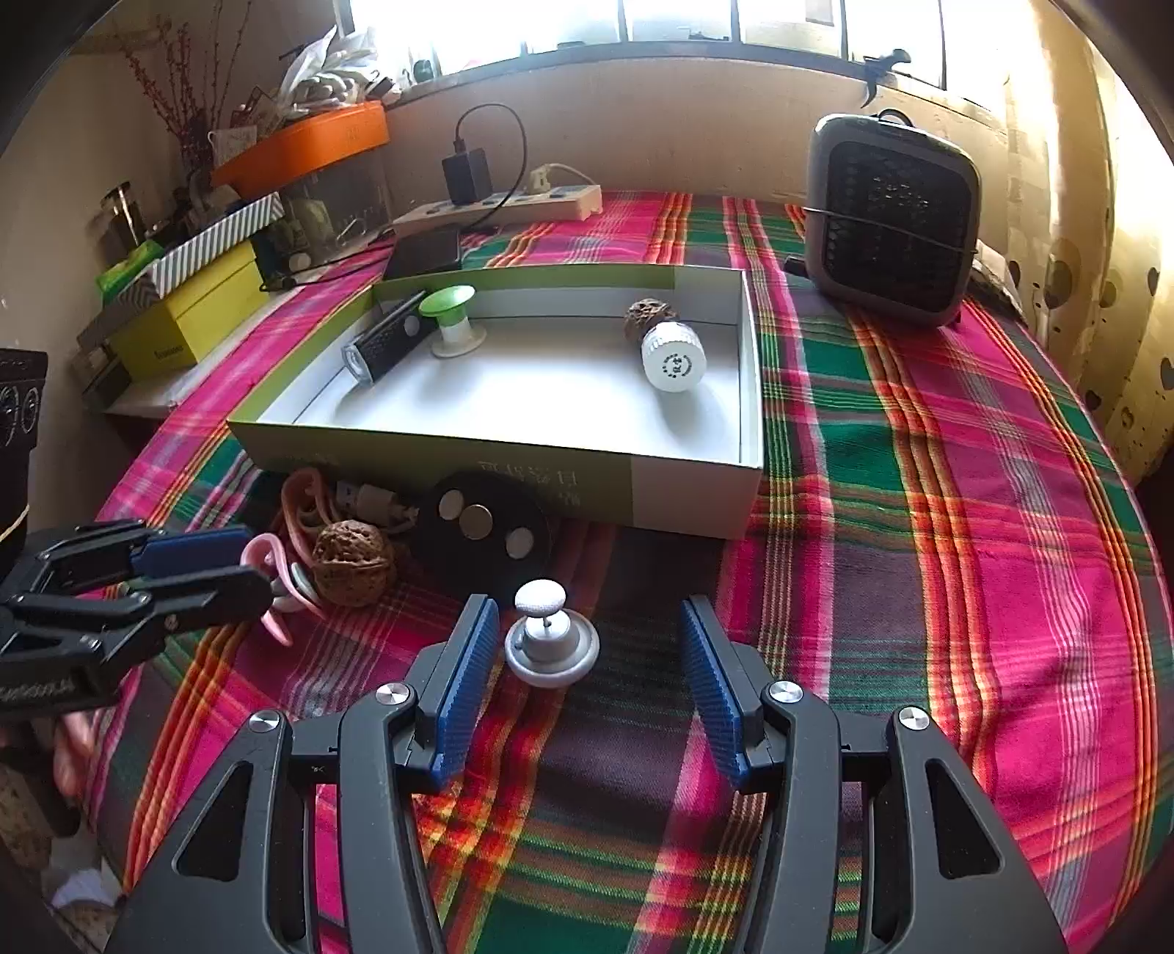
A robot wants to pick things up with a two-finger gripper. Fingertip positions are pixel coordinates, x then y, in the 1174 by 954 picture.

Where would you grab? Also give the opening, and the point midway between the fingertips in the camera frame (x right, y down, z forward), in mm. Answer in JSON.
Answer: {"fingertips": [[621, 373], [717, 365]], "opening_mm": 45, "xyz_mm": [40, -57, 200]}

